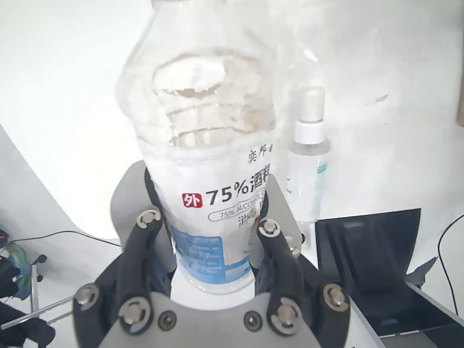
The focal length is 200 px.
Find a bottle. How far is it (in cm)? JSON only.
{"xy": [194, 90], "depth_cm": 6.2}
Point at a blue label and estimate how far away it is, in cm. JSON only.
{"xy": [201, 254], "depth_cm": 10.3}
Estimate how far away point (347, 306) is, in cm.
6.6
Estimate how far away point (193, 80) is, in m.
0.061
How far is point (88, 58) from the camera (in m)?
0.190
